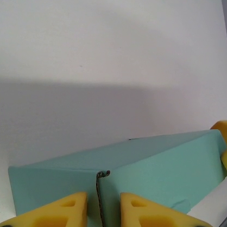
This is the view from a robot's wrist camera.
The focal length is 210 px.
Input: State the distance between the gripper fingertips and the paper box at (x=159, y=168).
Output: 4.0 cm
